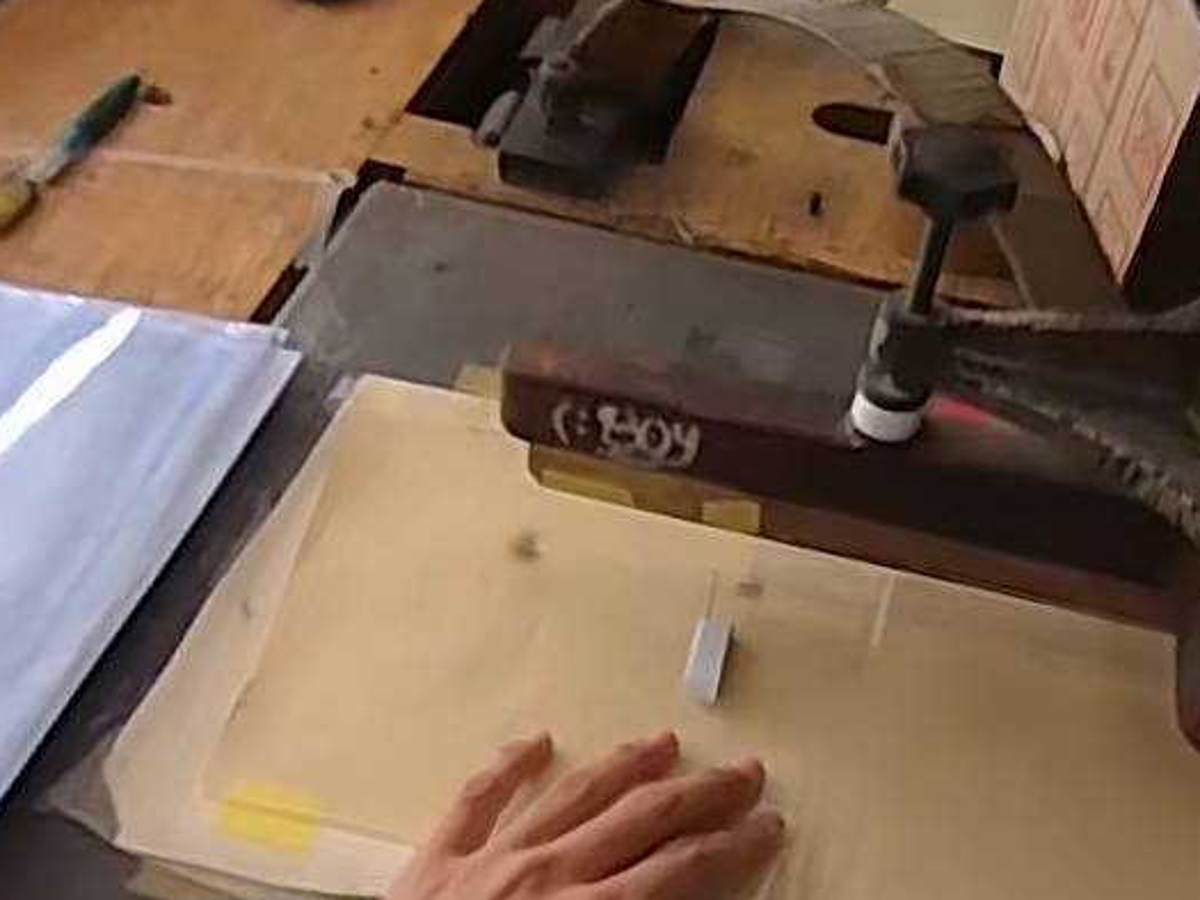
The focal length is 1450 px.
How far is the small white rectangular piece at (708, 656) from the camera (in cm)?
49.3
